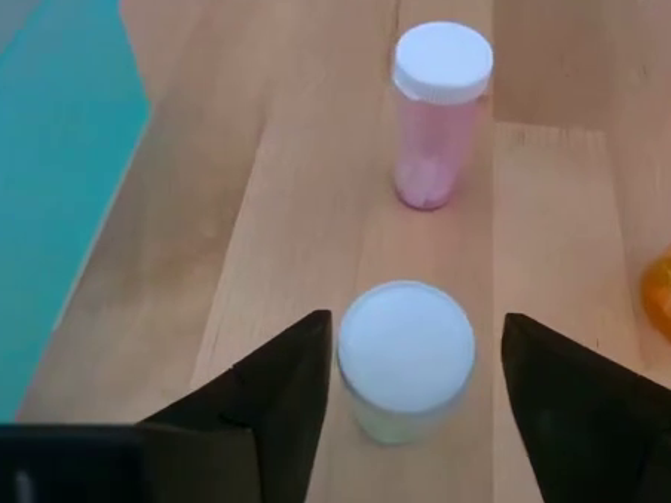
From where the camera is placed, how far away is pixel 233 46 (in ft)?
0.748

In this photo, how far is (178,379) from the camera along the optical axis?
0.153 meters

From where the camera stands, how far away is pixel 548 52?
215mm

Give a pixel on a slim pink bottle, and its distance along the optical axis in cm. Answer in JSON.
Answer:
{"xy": [438, 113], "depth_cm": 13.4}

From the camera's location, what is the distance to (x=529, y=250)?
166 mm

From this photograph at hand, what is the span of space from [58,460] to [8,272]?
0.410 feet

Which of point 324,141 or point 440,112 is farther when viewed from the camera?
point 324,141

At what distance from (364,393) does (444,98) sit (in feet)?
0.274

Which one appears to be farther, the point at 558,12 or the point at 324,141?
the point at 558,12

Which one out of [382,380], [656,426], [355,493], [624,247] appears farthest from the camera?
[624,247]

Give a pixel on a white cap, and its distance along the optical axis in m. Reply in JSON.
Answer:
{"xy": [408, 359], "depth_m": 0.088}

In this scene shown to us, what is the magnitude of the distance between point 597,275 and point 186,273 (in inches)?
5.62

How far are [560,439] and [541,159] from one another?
137 millimetres

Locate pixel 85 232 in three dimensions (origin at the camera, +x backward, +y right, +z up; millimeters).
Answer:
(-174, -86, 7)

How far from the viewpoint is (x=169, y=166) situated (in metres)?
0.195

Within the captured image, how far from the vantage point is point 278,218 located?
17.9 cm

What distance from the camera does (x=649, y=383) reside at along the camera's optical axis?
68mm

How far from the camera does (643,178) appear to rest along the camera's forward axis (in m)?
0.178

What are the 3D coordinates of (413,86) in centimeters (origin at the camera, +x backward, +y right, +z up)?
(-13.1, 2.2, 4.5)
